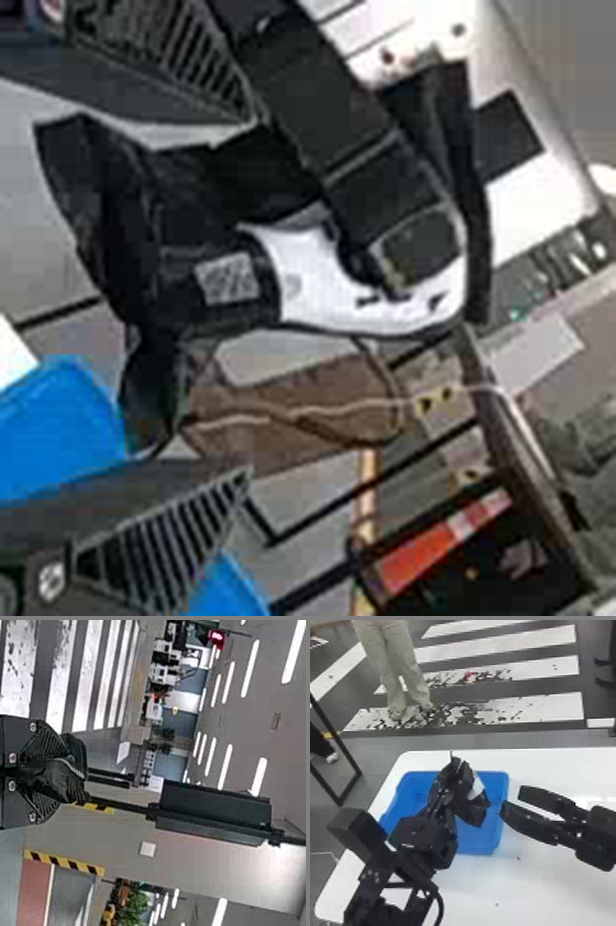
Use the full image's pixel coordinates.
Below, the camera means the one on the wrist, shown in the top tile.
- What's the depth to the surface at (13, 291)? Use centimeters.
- 250 cm
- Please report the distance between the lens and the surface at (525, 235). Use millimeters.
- 6842 mm
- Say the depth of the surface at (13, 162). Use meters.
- 2.92 m
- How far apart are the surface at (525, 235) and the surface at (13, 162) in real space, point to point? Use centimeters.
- 470 cm
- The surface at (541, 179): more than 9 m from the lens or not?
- No
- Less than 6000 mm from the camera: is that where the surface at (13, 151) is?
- Yes
